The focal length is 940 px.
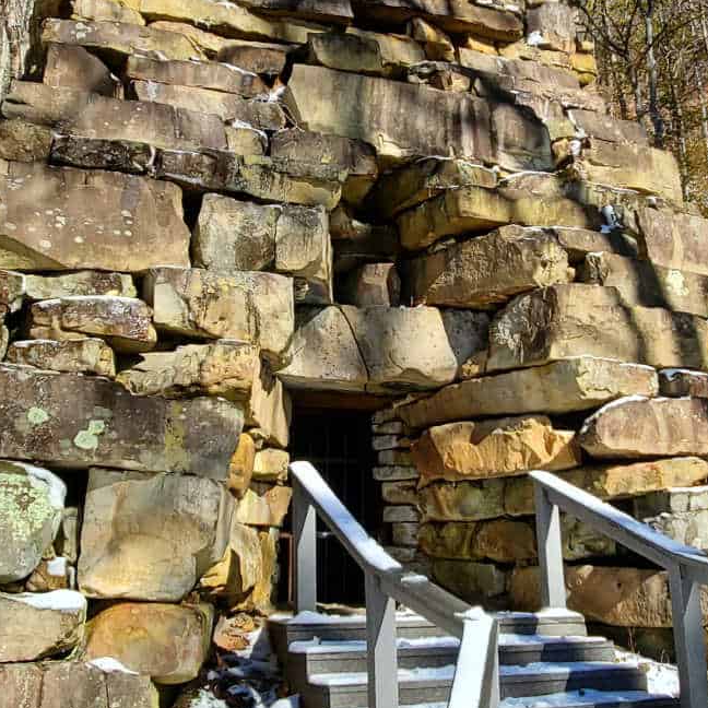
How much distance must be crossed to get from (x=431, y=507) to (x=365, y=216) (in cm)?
215

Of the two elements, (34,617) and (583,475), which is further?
(583,475)

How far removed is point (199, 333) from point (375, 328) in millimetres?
1484

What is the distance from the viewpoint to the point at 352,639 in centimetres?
516

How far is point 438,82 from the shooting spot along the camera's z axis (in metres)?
7.09

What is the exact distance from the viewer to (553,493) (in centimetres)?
524

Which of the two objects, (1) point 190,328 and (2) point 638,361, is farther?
(2) point 638,361

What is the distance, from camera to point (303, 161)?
589cm

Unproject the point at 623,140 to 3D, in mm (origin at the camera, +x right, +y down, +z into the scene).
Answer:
(2174, -1725, 7383)

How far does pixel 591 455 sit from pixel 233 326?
7.42ft

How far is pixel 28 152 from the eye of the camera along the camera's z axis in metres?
5.08

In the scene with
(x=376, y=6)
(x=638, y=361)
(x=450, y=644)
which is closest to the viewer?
(x=450, y=644)

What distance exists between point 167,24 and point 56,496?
3.87m

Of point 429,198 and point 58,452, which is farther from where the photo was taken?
point 429,198

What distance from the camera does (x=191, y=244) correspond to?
207 inches

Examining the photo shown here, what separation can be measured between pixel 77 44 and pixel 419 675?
4422mm

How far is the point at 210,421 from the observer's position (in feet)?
15.1

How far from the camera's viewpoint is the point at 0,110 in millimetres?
5467

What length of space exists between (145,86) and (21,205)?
151 cm

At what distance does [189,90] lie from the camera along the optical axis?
609 cm

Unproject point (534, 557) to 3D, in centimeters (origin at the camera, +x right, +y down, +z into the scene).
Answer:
(112, 125, 583)

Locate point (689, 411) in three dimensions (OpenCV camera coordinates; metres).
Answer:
(2.06, 0.35, 5.72)

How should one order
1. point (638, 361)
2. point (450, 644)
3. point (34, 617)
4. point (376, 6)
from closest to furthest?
point (34, 617)
point (450, 644)
point (638, 361)
point (376, 6)
